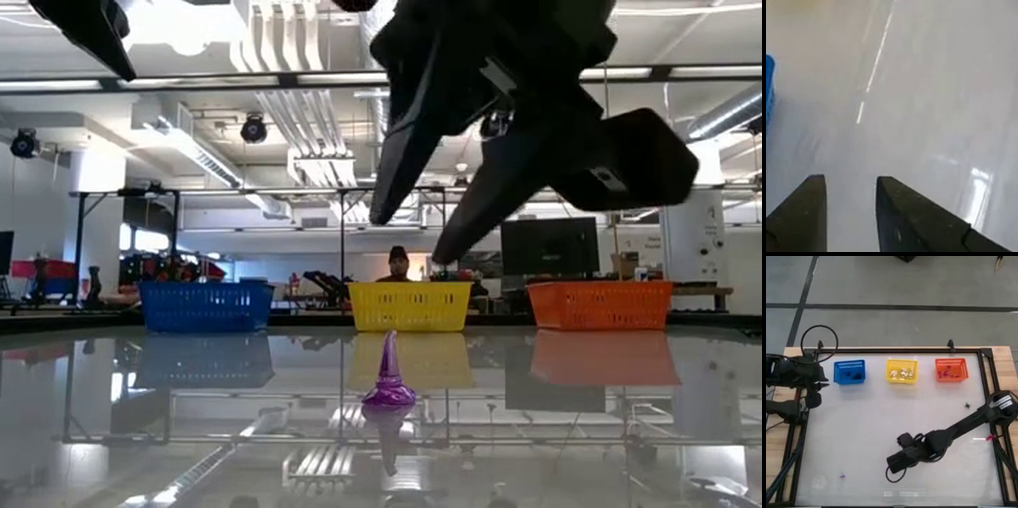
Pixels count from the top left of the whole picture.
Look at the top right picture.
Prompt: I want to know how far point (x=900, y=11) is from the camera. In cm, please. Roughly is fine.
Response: That's 41 cm.

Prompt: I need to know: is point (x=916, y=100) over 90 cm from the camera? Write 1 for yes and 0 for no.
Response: 0

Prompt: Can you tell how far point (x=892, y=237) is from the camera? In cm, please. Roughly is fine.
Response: About 9 cm.

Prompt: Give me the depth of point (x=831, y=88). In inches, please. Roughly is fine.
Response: 15 in from the camera.

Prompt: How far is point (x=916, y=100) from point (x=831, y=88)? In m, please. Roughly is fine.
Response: I'd say 0.08 m.

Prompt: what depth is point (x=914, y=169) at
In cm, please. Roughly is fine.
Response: Around 37 cm.

